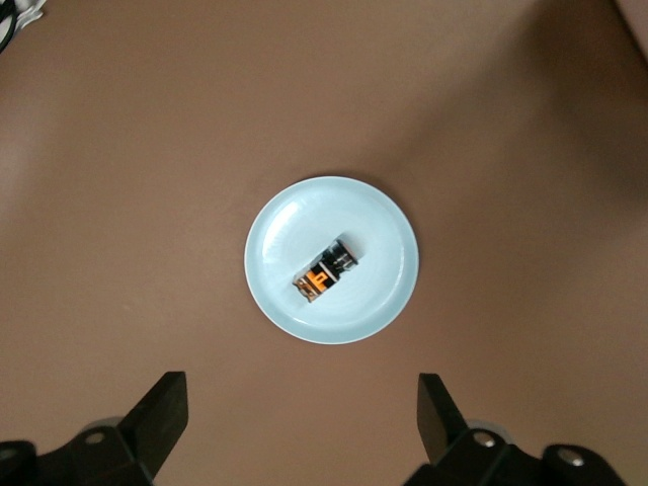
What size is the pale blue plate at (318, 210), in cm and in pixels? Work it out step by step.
Real size ≈ 18.5 cm
Edge pixels: (245, 260), (417, 260)
Size in the image = 417 − 245 = 172 px
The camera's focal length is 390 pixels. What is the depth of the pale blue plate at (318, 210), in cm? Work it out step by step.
Distance from the camera = focal length × real size / size in the image = 390 × 18.5 / 172 = 41.9 cm
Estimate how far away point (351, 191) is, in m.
0.41
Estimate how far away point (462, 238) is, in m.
0.43
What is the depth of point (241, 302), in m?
0.45
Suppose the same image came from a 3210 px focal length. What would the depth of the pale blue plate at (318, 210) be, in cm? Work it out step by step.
Distance from the camera = focal length × real size / size in the image = 3210 × 18.5 / 172 = 345.3 cm
